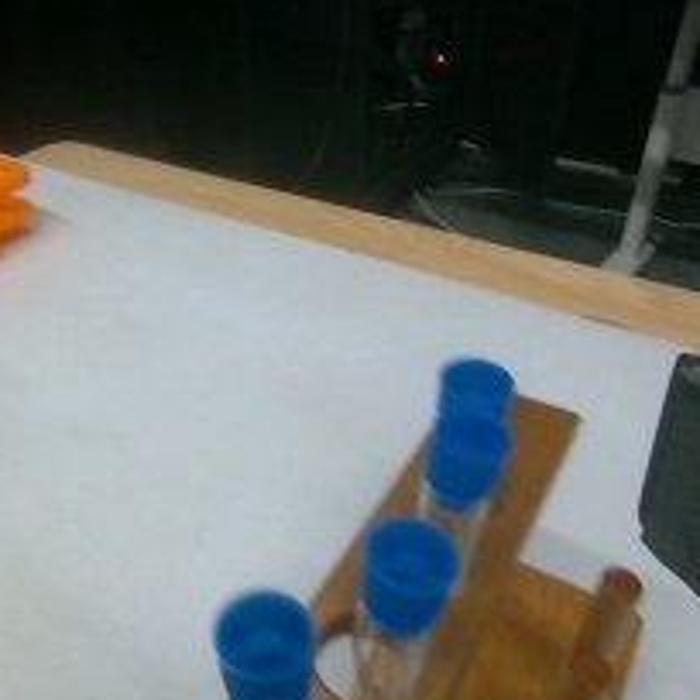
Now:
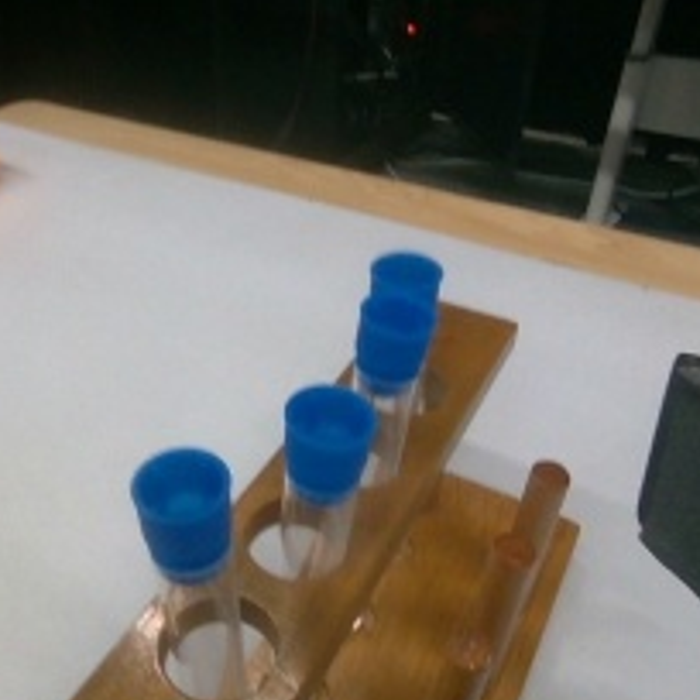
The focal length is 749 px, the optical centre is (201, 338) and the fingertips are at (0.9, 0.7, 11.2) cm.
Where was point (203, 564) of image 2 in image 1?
out of view
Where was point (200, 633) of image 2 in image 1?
out of view
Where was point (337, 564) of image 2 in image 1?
[413, 690]
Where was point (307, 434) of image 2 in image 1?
[388, 575]
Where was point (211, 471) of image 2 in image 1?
[292, 619]
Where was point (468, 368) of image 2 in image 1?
[533, 467]
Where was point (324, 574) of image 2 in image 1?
out of view
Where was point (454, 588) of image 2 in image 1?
[517, 684]
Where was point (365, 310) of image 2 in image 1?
[438, 428]
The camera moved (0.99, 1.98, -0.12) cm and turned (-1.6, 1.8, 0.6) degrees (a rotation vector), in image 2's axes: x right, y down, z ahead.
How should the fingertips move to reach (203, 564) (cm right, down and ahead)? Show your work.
Match in image 1: out of view, so can't triangulate
Depth: about 12.2 cm
Right of the camera = (x - centre x) * depth / focal length = (203 - 201) * 12.2 / 749 = 0.0 cm
Down from the camera = (y - centre y) * depth / focal length = (564 - 338) * 12.2 / 749 = 3.7 cm
From the fingertips = (right, down, depth) - fingertips = (0.0, 3.7, 12.2) - (0.9, 0.7, 11.2) = (-0.9, 3.0, 1.0) cm
If I closed now, would that point be between the fingertips? no
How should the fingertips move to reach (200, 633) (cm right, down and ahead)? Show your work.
Match in image 1: out of view, so can't triangulate
Depth: about 13.5 cm
Right of the camera = (x - centre x) * depth / focal length = (200 - 201) * 13.5 / 749 = 0.0 cm
Down from the camera = (y - centre y) * depth / focal length = (633 - 338) * 13.5 / 749 = 5.3 cm
From the fingertips = (right, down, depth) - fingertips = (0.0, 5.3, 13.5) - (0.9, 0.7, 11.2) = (-0.9, 4.6, 2.3) cm
If I closed now, would that point be between the fingertips? no
